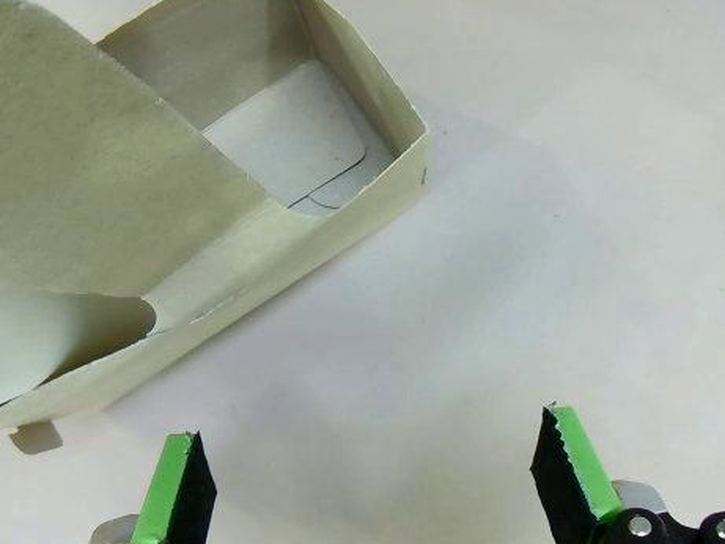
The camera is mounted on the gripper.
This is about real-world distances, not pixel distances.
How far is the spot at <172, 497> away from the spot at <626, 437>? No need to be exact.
Close to 20 centimetres.
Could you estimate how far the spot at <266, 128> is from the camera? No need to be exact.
Somewhere near 25 centimetres.
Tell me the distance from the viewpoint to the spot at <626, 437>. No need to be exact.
The camera is 22 centimetres from the spot at <626, 437>.
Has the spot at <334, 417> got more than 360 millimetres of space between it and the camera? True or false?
false
